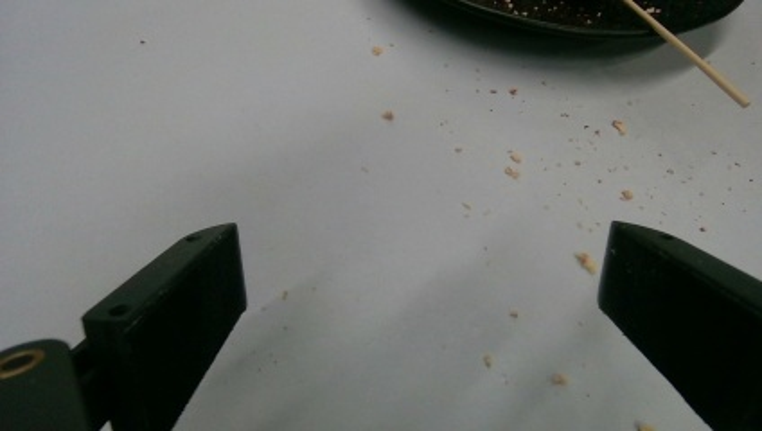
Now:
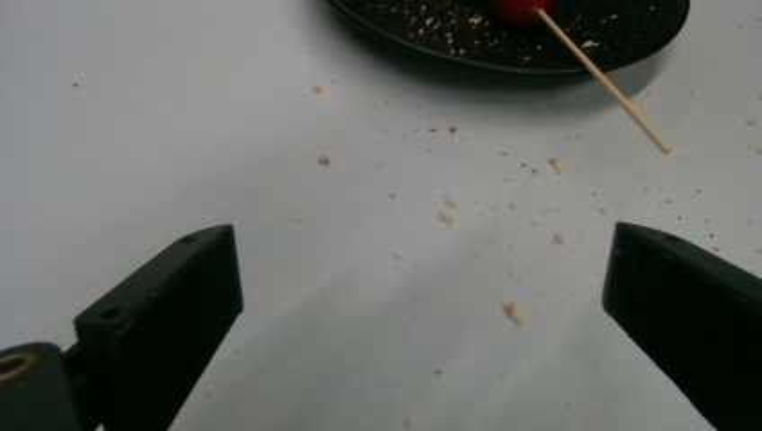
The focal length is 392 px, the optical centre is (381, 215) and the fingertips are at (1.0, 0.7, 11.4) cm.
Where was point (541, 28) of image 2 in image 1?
out of view
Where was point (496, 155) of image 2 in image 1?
[559, 116]
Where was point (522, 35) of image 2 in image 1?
[580, 3]
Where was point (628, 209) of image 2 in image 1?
[696, 170]
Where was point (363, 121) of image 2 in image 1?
[424, 81]
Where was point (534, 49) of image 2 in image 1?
[594, 15]
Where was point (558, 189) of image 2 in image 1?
[623, 149]
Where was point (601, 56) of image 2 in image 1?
[665, 20]
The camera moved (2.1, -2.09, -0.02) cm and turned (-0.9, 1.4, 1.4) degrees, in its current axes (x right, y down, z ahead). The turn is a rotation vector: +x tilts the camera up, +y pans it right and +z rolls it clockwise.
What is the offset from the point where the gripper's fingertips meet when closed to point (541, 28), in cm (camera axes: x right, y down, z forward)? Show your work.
In image 1: out of view, so can't triangulate
Depth by eye: about 19.8 cm
Right of the camera: about 8.2 cm
Down from the camera: about -9.6 cm
Offset = (right, down, depth) - fingertips = (8.2, -9.6, 19.8) - (1.0, 0.7, 11.4) = (7.2, -10.3, 8.4) cm
Would closing now pinch that exact spot? no
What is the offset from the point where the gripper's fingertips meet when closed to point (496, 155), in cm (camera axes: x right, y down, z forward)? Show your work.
In image 1: (559, 116)
Lens distortion: small
Corrected for the turn = (559, 116) rotated by (0.9, -1.4, -1.4) degrees = (546, 106)
Parallax in x = 546 - 496 = 50 px
Pixels from centre = 546 - 381 = 165 px
Depth = (focal length * move right - pixels from centre * move ahead) / parallax = (392 * 2.1 - 165 * (-0.02)) / 50 = (823.2 - (-3.3)) / 50 = 826.5 / 50 = 16.5 cm
Right of the camera = (x - centre x) * depth / focal length = (496 - 381) * 16.5 / 392 = 4.8 cm
Down from the camera = (y - centre y) * depth / focal length = (155 - 215) * 16.5 / 392 = -2.5 cm
Offset = (right, down, depth) - fingertips = (4.8, -2.5, 16.5) - (1.0, 0.7, 11.4) = (3.8, -3.2, 5.1) cm
Would closing now pinch that exact spot? no
